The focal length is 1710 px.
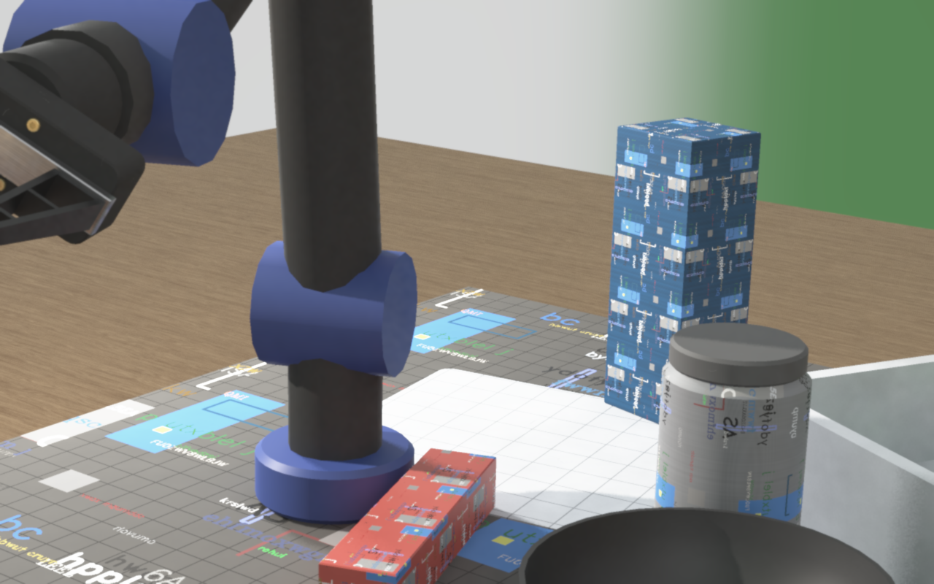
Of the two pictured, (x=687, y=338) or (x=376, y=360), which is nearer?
(x=687, y=338)

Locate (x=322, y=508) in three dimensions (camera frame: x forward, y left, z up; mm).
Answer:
(1042, 88, -132)

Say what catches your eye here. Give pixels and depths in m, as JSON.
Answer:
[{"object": "box", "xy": [417, 523], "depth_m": 0.969}]

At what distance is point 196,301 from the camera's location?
468.7 centimetres

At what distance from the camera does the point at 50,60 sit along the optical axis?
682mm

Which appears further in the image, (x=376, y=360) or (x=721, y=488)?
(x=376, y=360)

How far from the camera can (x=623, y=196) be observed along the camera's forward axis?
4.031 ft

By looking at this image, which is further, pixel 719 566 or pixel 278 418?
pixel 278 418

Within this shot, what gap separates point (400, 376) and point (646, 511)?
1.453 feet

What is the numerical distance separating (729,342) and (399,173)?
18.015 ft

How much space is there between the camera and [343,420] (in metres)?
1.050

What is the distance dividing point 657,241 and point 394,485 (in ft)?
0.983

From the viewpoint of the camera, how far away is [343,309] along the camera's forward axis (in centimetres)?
102.0

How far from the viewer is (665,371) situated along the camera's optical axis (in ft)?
3.161

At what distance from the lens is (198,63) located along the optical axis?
0.786 meters

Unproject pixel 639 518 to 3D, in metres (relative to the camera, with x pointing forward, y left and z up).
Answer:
(0.917, -0.093, -0.122)

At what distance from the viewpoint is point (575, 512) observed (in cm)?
107.8

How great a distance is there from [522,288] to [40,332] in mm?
1358
